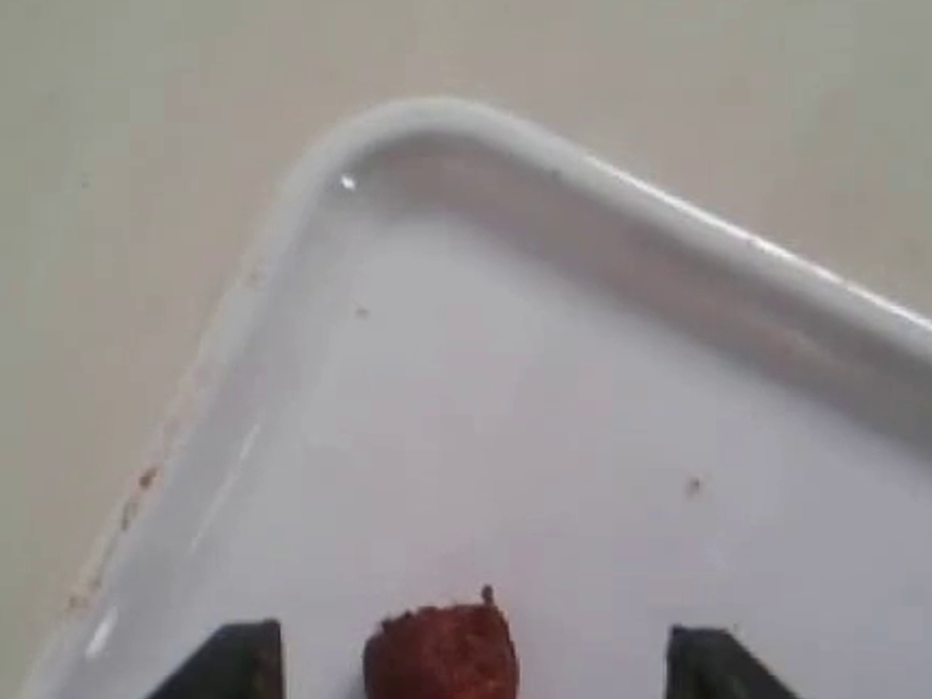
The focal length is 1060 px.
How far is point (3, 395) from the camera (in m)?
0.20
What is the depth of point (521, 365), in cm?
19.1
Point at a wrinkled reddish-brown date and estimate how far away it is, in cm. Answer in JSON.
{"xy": [439, 663], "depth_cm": 16.9}
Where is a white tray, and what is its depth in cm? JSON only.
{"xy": [497, 365], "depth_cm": 19.1}
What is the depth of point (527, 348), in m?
0.19
